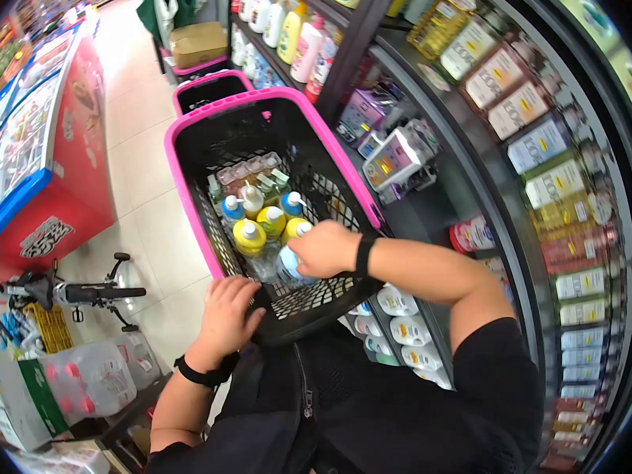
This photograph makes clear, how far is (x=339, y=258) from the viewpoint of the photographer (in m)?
0.36

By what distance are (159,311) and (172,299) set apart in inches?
4.77

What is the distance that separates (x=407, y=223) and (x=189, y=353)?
0.65 metres

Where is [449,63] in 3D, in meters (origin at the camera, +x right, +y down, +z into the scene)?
(0.269, -0.339, 0.333)

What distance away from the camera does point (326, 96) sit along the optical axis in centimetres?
57.2

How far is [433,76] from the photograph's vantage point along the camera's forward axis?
34.9 cm

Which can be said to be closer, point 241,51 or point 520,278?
point 520,278

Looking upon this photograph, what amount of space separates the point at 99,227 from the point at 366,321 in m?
1.57

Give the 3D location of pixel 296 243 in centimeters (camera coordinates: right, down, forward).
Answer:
(-3.4, 1.0, 41.6)

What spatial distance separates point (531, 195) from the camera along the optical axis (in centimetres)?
32.3

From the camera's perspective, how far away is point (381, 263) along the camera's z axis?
32.9 cm

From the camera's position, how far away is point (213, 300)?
0.37 meters

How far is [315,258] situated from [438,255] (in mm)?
189

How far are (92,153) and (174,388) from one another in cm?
139.6

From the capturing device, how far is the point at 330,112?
0.61 metres

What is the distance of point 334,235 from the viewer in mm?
378

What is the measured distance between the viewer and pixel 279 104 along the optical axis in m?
0.69

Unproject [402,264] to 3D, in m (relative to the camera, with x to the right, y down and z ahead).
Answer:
(0.118, 0.037, 0.318)

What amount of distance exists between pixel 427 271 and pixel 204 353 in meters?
0.35
